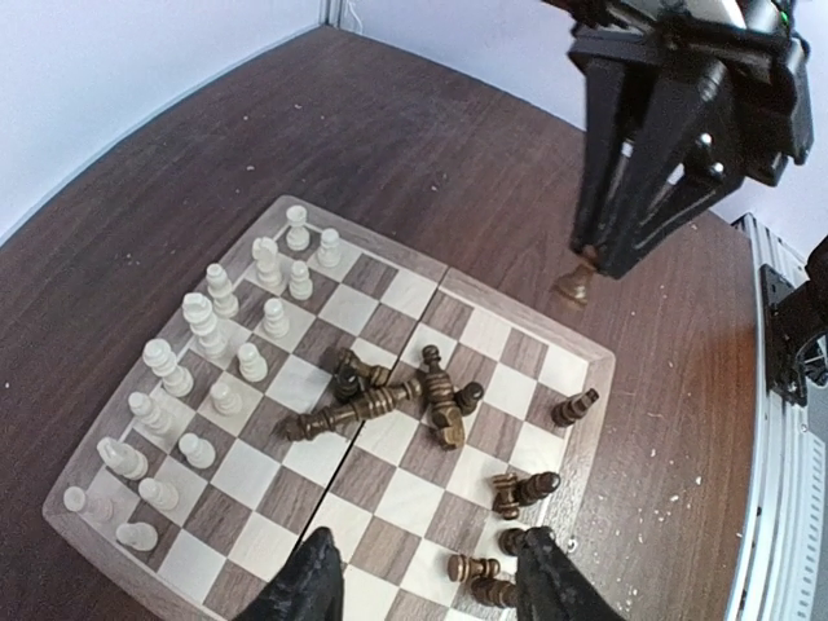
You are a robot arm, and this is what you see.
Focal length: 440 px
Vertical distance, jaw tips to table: 16.3 cm
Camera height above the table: 26.8 cm
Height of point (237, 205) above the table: 0.0 cm
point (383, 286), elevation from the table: 2.6 cm
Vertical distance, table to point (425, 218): 0.0 cm
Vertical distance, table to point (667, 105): 22.2 cm
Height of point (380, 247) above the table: 2.6 cm
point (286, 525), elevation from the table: 2.6 cm
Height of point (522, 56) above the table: 3.5 cm
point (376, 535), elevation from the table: 2.6 cm
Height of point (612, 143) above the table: 19.5 cm
